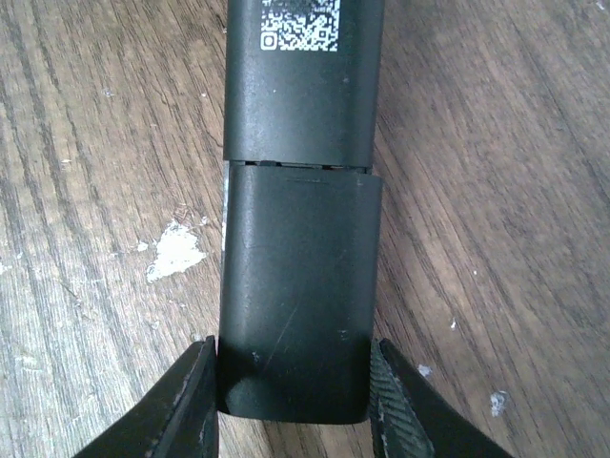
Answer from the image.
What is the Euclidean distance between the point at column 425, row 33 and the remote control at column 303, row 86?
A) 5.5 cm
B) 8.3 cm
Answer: B
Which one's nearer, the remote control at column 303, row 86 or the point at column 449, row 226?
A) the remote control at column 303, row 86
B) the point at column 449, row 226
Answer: A
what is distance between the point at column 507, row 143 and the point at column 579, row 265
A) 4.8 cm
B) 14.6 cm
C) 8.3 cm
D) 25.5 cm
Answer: A
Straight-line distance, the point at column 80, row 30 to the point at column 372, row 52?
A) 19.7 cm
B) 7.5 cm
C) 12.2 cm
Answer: C
